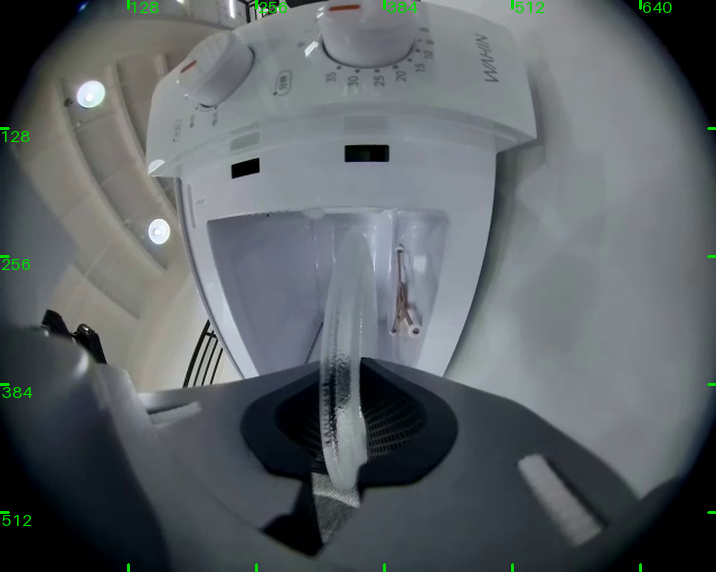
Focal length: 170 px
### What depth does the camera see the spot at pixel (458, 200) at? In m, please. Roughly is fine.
0.09m

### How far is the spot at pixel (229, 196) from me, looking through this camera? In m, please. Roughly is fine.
0.09m

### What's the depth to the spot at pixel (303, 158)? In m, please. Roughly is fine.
0.08m

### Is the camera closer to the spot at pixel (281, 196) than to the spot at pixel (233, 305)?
Yes

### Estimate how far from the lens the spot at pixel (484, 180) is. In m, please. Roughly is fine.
0.08m

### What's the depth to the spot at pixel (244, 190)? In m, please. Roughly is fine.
0.09m

